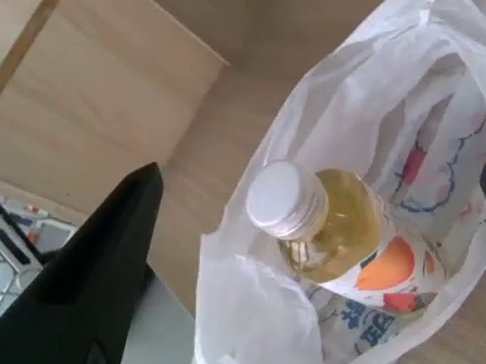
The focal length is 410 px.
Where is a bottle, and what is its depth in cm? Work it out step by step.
Pixel: (369, 260)
Edge pixels: (307, 277), (380, 198)
Span in the image = √((380 - 307)² + (277 - 198)²) = 108 px
Physical span ≈ 6.5 cm
Distance from the camera = focal length · physical span / span in the image = 410 · 6.5 / 108 = 24.7 cm
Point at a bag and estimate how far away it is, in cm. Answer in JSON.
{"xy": [408, 107], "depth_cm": 39.9}
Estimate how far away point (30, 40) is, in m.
0.524
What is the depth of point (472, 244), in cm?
26.9
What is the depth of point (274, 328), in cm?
30.2
